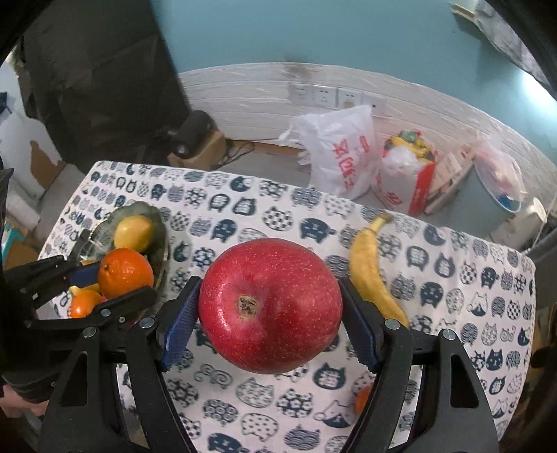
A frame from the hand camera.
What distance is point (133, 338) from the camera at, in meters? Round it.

Approximately 0.06 m.

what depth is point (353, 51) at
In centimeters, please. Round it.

Approximately 44 cm.

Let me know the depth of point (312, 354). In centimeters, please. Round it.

Approximately 8 cm.

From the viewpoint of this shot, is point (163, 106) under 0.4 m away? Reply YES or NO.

NO.

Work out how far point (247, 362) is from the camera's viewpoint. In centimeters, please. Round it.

Approximately 8 cm.

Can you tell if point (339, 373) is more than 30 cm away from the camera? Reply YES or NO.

NO.

